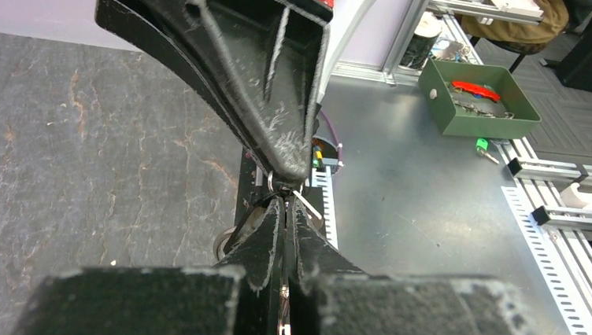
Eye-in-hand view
- What's the z-distance of the green tray at x=480, y=101 from the camera, in centimeters? Roughly is fine. Use a full sentence.
- The picture puts the green tray at x=480, y=101 at a depth of 80 cm.
- Quick one: depth of the point at x=569, y=53, in centimeters? Roughly is fine. Use a full sentence.
- From the lens, the point at x=569, y=53 is about 268 cm away.
- Looking at this photo, is the point at x=354, y=169 or the point at x=459, y=303 farther from where the picture was taken? Use a full sentence.
- Checking the point at x=354, y=169 against the point at x=459, y=303, the farther from the camera turns out to be the point at x=354, y=169.
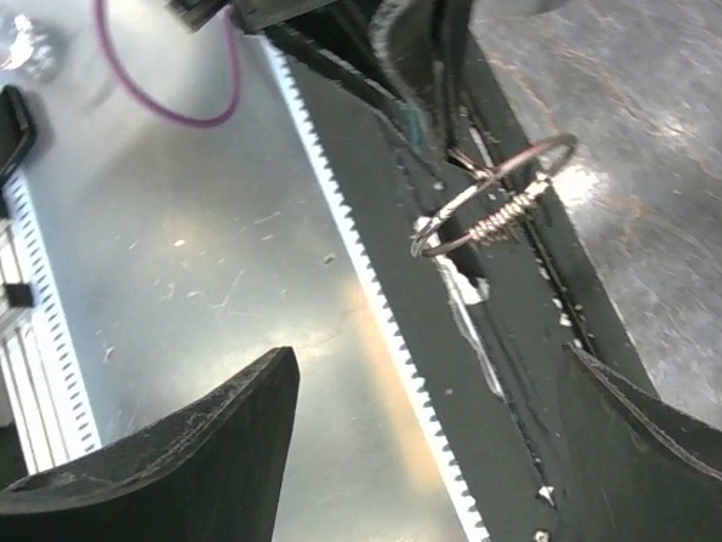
- What's the z-distance of the point at x=695, y=538 from the camera, in centimeters? Roughly is fine. Use a full sentence.
- The picture puts the point at x=695, y=538 at a depth of 7 cm.
- Quick one: depth of the point at x=575, y=25, in centimeters? Roughly is fine. Use a full sentence.
- From the lens, the point at x=575, y=25 is about 38 cm away.
- Looking at this photo, is the point at x=588, y=439 or the point at x=85, y=36 farther from where the picture was taken? Use a full sentence.
- Checking the point at x=588, y=439 against the point at x=85, y=36, the farther from the camera turns out to be the point at x=85, y=36.
